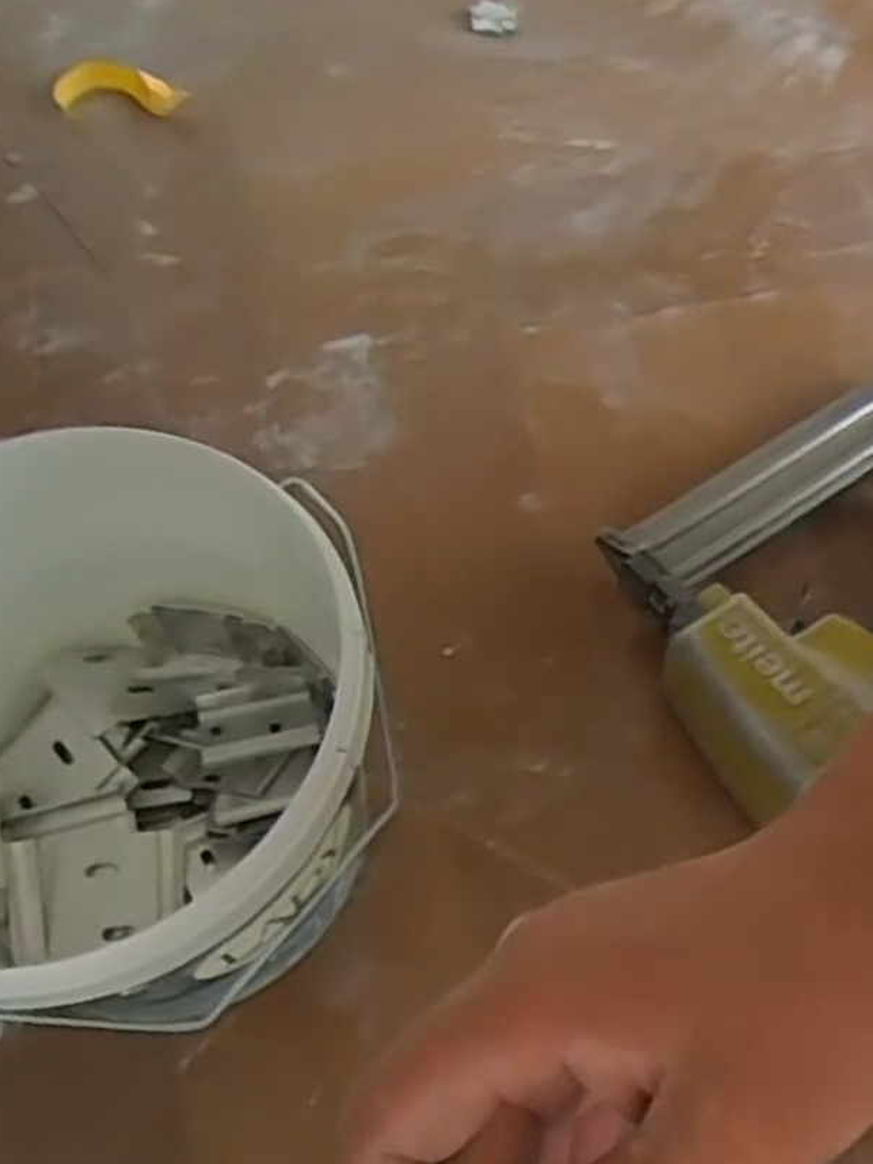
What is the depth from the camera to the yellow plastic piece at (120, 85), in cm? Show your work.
Edge pixels: (52, 85), (187, 93)
Physical span across the line of sight ≈ 8.6 cm
Apparent span = √((187 − 52)² + (93 − 85)²) = 135 px
Focal length ≈ 1110 px
Distance = focal length × physical span / apparent span = 1110 × 8.6 / 135 = 70.7 cm
